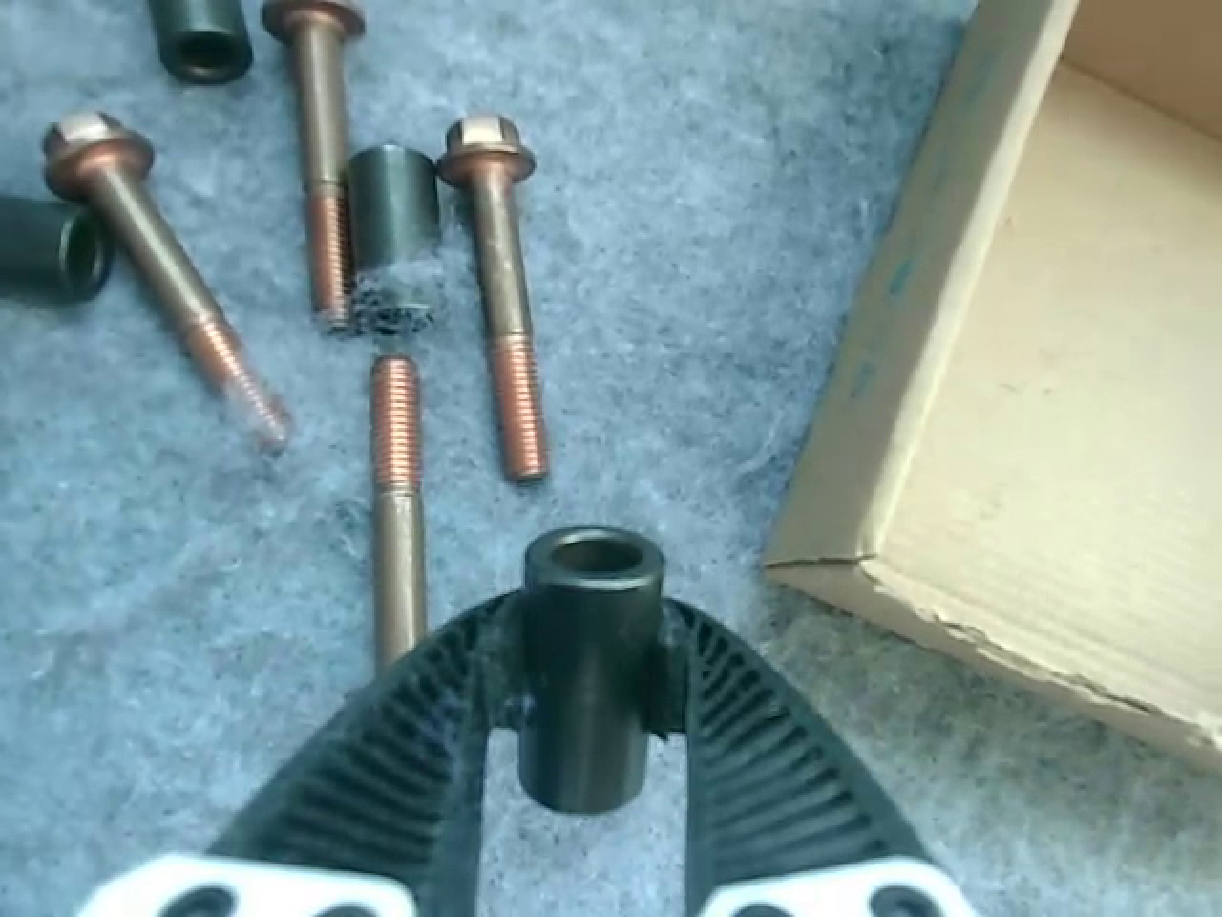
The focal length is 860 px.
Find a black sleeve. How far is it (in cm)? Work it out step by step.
Location: (596, 736)
Opposite edges: (526, 669), (659, 669)
Size in the image = 659 - 526 = 133 px
Actual size: about 1.9 cm
Distance from the camera = focal length * actual size / size in the image = 860 * 1.9 / 133 = 12.3 cm
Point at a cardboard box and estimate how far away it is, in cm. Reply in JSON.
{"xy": [900, 383], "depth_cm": 14.6}
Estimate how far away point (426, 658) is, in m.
0.108
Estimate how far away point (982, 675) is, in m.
0.189
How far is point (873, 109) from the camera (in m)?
0.209
